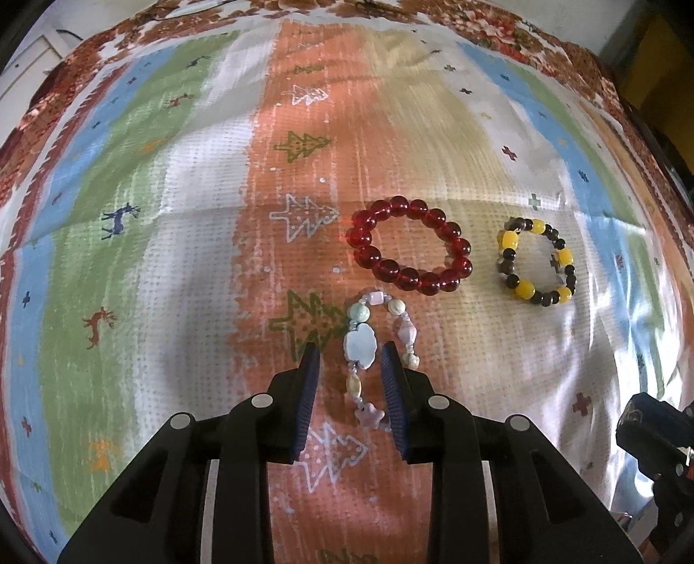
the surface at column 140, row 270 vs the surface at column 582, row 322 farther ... surface at column 582, row 322
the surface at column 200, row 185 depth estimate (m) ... 0.164
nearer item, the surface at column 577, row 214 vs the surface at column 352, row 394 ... surface at column 352, row 394
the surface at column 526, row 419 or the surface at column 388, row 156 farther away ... surface at column 388, row 156
